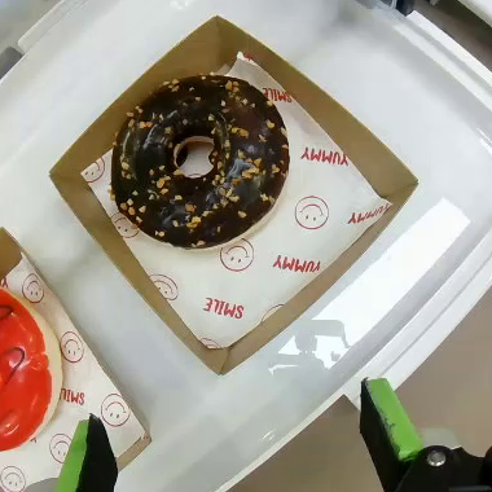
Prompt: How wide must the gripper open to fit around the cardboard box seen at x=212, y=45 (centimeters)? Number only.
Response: 15.0

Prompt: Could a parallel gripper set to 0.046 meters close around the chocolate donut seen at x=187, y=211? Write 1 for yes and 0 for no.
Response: 0

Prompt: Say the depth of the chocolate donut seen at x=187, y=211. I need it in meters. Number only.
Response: 0.227

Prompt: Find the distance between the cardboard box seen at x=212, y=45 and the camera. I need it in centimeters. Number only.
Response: 24.9

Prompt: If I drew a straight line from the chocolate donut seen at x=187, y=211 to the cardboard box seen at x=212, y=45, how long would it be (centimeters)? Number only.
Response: 10.1

